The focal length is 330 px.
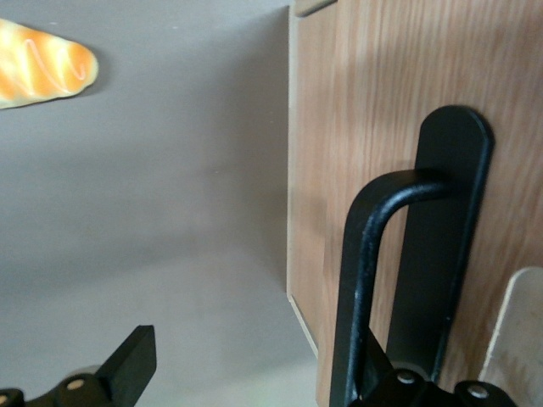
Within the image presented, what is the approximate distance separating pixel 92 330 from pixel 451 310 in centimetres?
38.9

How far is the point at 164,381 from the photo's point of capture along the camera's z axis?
1.419 feet

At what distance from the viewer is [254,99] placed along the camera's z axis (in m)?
0.335

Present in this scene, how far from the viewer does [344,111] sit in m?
0.194

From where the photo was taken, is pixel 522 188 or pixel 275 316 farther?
pixel 275 316

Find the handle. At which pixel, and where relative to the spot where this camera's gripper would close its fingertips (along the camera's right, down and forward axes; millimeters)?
(370, 279), offset (47, -27, -46)

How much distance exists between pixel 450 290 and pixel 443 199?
0.112 ft

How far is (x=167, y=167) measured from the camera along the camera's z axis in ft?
1.102

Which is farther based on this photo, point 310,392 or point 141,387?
point 310,392

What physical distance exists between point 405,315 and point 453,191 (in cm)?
6.1

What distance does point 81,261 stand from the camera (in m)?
0.346

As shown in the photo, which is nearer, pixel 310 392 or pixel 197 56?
pixel 197 56

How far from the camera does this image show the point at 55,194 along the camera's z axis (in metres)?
0.317

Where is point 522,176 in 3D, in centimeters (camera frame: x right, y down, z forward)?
(7.5, -1.0, 9.9)

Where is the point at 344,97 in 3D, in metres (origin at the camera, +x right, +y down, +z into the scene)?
(0.041, -0.066, 0.193)

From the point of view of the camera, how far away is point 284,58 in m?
0.329

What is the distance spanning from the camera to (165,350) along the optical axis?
414mm

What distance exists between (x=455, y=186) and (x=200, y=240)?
29.9 centimetres
